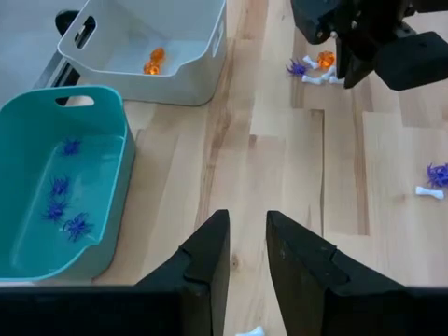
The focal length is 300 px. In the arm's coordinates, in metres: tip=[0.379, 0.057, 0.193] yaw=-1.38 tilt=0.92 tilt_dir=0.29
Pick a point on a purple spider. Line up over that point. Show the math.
Purple spider: pixel (443, 174)
Where the gripper would land: (261, 306)
Offset right in the image ≈ 0.194 m
Offset up in the image ≈ 0.117 m
Image right, in the arm's axes = (cos(yaw), sin(yaw)) = (cos(-1.38), sin(-1.38)) = (0.190, -0.982)
Image up, in the arm's axes = (-sin(yaw), cos(yaw)) = (0.982, 0.190)
Move = offset right * image right + offset up * image up = 0.194 * (0.190, -0.982) + 0.117 * (0.982, 0.190) = (0.152, -0.168) m
New position = tip + move = (0.379, 0.057) + (0.152, -0.168) = (0.531, -0.111) m
Distance to move = sqrt(0.152^2 + (-0.168)^2) = 0.227 m
Lined up before the move (within 0.02 m)? 0.227 >= 0.02, so no
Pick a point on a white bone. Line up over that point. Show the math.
White bone: pixel (437, 194)
Where the gripper would land: (261, 306)
Offset right in the image ≈ 0.182 m
Offset up in the image ≈ 0.096 m
Image right, in the arm's axes = (cos(yaw), sin(yaw)) = (cos(-1.38), sin(-1.38)) = (0.190, -0.982)
Image up, in the arm's axes = (-sin(yaw), cos(yaw)) = (0.982, 0.190)
Move = offset right * image right + offset up * image up = 0.182 * (0.190, -0.982) + 0.096 * (0.982, 0.190) = (0.129, -0.160) m
New position = tip + move = (0.379, 0.057) + (0.129, -0.160) = (0.508, -0.103) m
Distance to move = sqrt(0.129^2 + (-0.160)^2) = 0.206 m
Lined up before the move (within 0.02 m)? 0.206 >= 0.02, so no
